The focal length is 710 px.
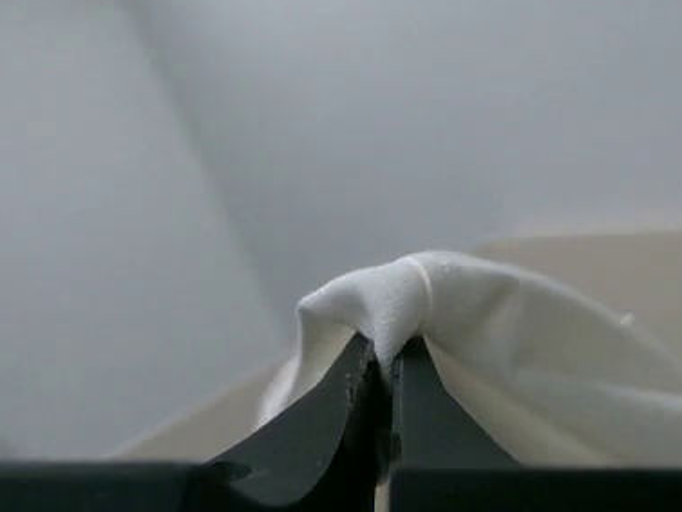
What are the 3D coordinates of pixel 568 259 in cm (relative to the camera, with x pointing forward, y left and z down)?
(85.2, -28.1, 0.5)

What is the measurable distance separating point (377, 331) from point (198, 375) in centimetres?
190.1

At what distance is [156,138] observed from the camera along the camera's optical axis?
1839mm

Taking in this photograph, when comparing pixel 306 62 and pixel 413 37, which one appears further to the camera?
pixel 306 62

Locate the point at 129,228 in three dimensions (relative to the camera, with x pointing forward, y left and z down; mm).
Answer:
(1877, 534, -70)

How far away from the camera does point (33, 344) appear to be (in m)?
1.91

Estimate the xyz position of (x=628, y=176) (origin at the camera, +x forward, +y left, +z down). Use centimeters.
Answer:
(73.9, -31.1, -8.6)

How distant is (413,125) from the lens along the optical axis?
102.2cm

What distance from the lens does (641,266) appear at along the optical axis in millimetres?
752

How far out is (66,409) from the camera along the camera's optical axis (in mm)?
1945

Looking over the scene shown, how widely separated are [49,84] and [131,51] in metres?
0.21

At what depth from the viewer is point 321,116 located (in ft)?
4.04

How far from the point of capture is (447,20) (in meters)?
0.86

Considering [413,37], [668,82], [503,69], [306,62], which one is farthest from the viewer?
[306,62]

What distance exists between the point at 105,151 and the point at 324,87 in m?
0.86

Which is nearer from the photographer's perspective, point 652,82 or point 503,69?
point 652,82

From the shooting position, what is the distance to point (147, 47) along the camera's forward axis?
1811 mm

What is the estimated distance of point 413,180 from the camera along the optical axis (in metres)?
1.09

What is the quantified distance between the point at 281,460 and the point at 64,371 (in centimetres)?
199.6

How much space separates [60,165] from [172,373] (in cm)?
60.5

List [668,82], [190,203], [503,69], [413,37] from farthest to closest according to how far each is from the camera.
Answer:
[190,203]
[413,37]
[503,69]
[668,82]

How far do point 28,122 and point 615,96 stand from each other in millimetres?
1522

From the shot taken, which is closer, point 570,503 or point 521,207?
point 570,503
